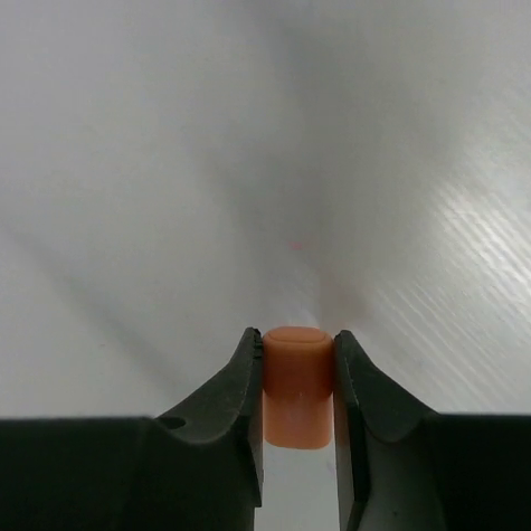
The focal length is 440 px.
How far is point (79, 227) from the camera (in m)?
0.187
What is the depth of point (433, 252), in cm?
16.2
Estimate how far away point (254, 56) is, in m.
0.152
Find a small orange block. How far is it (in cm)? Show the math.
Pixel: (297, 360)
Edge pixels: (298, 328), (298, 448)
Span in the image = 448 − 328 = 120 px
Real span ≈ 3.8 cm
Depth = focal length × real span / span in the image = 440 × 3.8 / 120 = 13.9 cm
